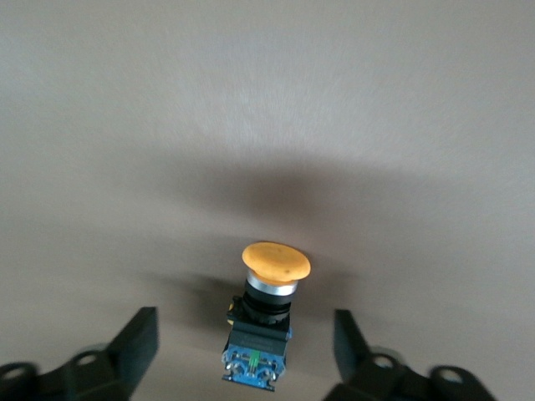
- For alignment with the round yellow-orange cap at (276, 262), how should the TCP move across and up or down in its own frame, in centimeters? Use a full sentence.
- It's 1.5 cm to the right and 2.4 cm up in the gripper's frame.
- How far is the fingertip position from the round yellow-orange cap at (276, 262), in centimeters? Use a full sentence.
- Right now, the round yellow-orange cap at (276, 262) is 3.4 cm from the gripper tips.
